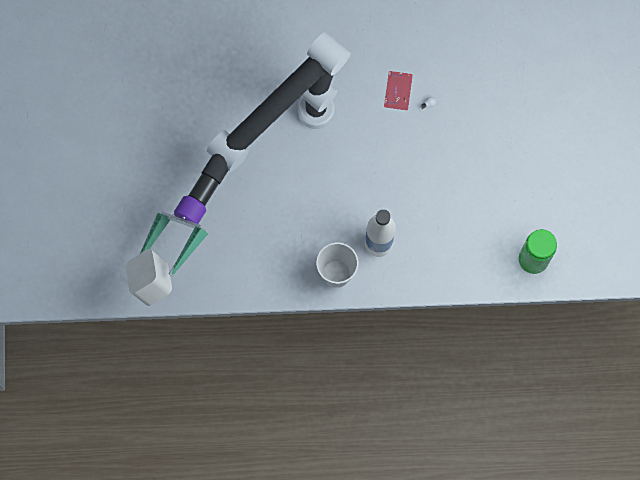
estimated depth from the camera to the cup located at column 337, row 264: 391 centimetres
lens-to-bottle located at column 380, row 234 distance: 376 centimetres
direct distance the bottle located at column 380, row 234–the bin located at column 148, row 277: 49 centimetres
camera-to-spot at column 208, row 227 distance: 393 centimetres
